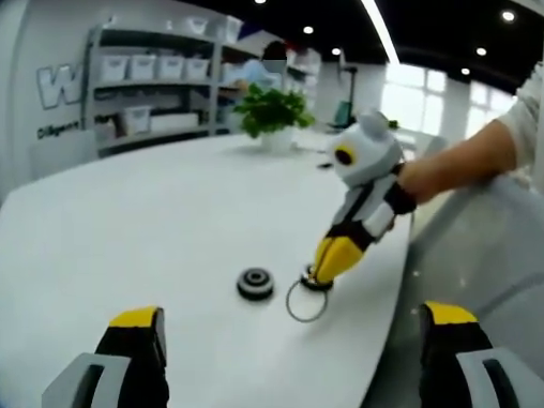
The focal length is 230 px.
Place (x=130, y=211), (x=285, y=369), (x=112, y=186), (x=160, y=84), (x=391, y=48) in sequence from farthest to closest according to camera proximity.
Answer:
1. (x=391, y=48)
2. (x=160, y=84)
3. (x=112, y=186)
4. (x=130, y=211)
5. (x=285, y=369)

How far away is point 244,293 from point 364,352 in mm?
146

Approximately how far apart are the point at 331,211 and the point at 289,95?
2.124ft

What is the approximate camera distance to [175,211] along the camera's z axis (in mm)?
436

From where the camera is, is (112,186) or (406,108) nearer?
(112,186)

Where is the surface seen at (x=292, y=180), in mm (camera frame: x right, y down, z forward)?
(60, -68, 658)

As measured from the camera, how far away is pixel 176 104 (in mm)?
2669

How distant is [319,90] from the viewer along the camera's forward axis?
5021mm

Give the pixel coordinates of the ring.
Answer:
(307, 302)

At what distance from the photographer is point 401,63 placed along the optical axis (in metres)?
3.946

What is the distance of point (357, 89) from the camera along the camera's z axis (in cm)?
474.0

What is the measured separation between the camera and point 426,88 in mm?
3786

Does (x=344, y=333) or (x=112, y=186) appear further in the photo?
(x=112, y=186)

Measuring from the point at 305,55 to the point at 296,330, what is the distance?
16.178 ft

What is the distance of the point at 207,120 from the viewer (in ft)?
9.610

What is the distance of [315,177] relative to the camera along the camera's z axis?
0.707 meters

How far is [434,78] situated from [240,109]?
523.9cm

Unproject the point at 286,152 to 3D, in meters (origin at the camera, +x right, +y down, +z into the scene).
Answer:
(0.064, -0.233, 1.014)
